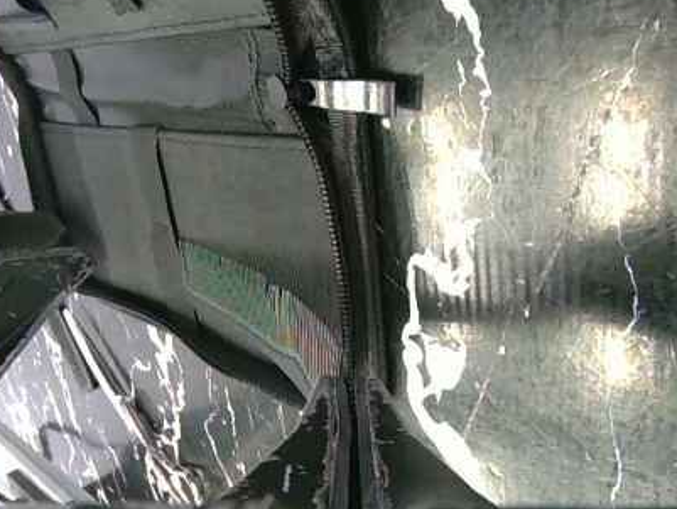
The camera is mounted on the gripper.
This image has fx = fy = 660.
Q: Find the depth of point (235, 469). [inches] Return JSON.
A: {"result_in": 11.9}
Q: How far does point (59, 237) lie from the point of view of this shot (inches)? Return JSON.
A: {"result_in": 13.4}
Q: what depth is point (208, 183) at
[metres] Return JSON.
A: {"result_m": 0.224}
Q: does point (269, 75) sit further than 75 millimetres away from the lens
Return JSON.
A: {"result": true}
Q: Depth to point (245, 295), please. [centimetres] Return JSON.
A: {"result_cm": 22.6}
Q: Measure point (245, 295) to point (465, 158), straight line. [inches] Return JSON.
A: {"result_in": 3.8}
